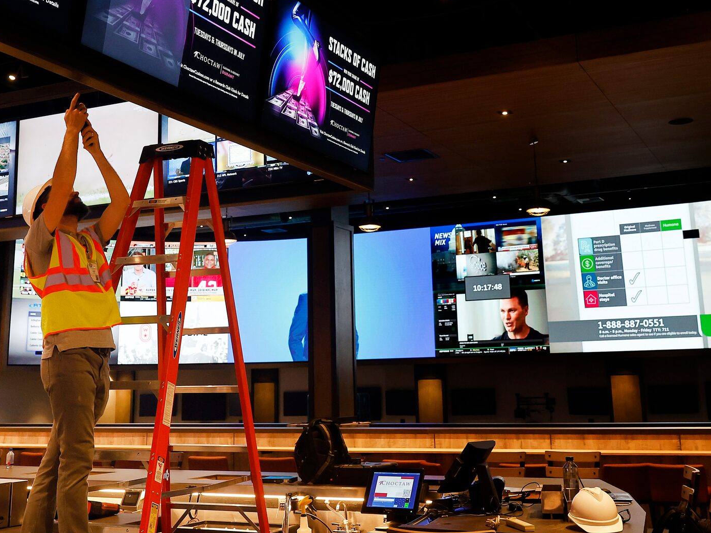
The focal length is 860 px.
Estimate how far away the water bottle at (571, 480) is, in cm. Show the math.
Opposite edges: (567, 454), (567, 512)
Real size ≈ 28.8 cm
Apparent size = 512 − 454 = 58 px
Depth = focal length × real size ÷ apparent size = 860 × 28.8 ÷ 58 = 427.0 cm
